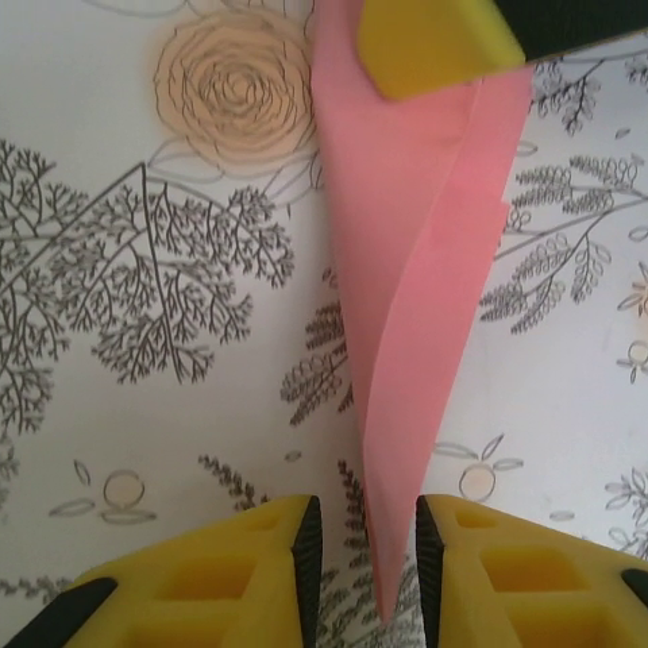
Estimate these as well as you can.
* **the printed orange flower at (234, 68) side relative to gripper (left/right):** Left
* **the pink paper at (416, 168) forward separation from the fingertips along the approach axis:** 0.06 metres
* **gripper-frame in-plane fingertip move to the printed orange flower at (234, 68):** Left 0.03 metres, up 0.07 metres
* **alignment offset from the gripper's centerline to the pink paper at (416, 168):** Right 0.01 metres, up 0.05 metres
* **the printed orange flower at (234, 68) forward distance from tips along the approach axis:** 0.06 metres
